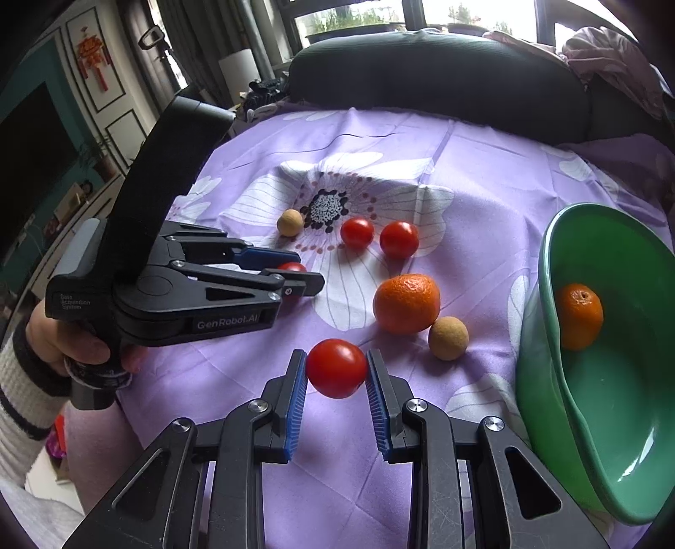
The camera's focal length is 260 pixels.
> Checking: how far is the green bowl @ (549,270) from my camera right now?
about 86 mm
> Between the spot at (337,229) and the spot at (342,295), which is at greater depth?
the spot at (337,229)
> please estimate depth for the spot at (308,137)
about 411 mm
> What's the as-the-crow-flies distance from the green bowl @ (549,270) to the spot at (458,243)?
about 104 mm
